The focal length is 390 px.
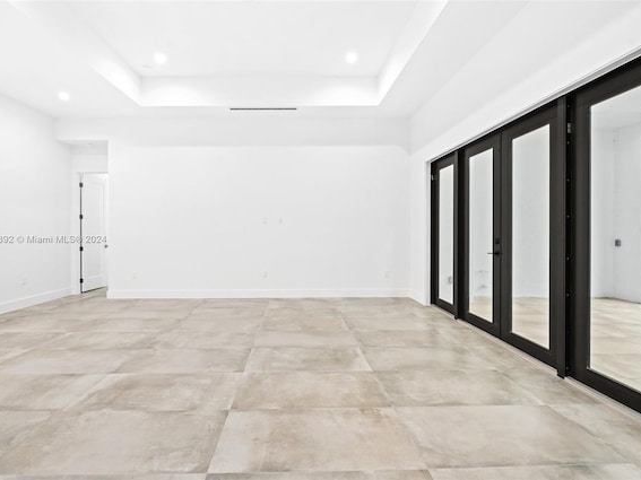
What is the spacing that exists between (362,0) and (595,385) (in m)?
4.84

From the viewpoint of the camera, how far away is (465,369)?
3.68m

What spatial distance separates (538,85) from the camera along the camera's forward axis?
12.3ft

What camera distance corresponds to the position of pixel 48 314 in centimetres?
644

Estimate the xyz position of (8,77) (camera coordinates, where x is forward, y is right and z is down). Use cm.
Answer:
(589, -472, -247)

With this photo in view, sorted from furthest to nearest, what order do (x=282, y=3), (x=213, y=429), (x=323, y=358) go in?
(x=282, y=3) → (x=323, y=358) → (x=213, y=429)

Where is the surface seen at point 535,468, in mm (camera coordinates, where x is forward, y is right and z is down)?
(2107, 1174, 1247)

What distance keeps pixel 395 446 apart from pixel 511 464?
2.10ft

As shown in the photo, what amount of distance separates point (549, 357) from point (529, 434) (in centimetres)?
151

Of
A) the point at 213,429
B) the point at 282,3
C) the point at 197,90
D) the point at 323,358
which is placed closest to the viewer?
the point at 213,429

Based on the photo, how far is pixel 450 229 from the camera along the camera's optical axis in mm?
6394

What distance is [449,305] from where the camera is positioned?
20.9ft

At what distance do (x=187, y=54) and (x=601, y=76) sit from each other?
5672 mm

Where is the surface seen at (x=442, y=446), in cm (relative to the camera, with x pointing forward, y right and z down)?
(233, 74, 125)

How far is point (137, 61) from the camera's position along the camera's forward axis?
21.3 ft

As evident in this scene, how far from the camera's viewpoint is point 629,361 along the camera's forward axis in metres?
3.24

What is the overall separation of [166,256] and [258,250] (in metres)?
1.89

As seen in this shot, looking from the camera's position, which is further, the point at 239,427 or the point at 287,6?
the point at 287,6

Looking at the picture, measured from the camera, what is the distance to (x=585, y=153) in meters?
3.35

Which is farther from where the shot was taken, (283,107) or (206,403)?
(283,107)

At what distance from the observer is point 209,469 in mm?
2104

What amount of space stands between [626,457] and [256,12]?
5.72 m
